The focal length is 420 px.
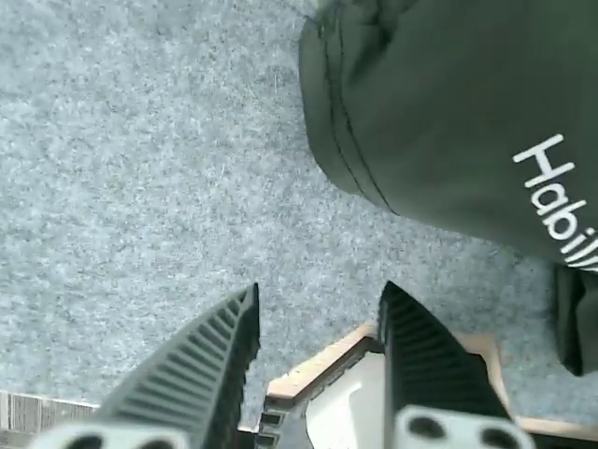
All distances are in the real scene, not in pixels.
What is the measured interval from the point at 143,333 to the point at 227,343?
0.455 ft

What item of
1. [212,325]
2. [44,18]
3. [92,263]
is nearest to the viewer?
[212,325]

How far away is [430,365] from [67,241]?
17.3 cm

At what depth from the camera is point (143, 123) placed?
0.177 m

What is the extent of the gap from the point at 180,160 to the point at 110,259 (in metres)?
0.061

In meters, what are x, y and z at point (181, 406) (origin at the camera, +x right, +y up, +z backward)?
(-0.022, -0.035, -0.081)

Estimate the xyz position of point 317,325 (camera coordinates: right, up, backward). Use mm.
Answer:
(11, -52, -220)

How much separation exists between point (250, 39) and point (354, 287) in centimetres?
12.3

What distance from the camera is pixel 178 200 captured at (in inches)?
7.53

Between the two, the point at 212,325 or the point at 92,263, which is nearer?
the point at 212,325

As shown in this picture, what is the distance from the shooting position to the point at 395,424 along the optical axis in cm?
7.5

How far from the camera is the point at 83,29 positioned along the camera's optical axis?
0.163 meters

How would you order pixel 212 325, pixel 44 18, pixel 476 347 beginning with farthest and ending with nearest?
1. pixel 476 347
2. pixel 44 18
3. pixel 212 325

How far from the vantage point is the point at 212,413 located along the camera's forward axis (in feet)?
0.262

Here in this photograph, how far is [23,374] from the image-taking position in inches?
8.92

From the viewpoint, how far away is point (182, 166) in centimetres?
18.5

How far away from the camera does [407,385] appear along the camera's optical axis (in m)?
0.086

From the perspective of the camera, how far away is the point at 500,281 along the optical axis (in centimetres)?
21.5

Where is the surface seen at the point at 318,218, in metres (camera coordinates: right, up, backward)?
(0.010, 0.003, -0.197)

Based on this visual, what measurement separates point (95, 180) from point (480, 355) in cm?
21.8

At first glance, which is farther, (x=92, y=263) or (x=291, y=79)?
(x=92, y=263)

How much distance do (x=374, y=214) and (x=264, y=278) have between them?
6.2 cm

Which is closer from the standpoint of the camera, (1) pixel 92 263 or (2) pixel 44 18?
(2) pixel 44 18
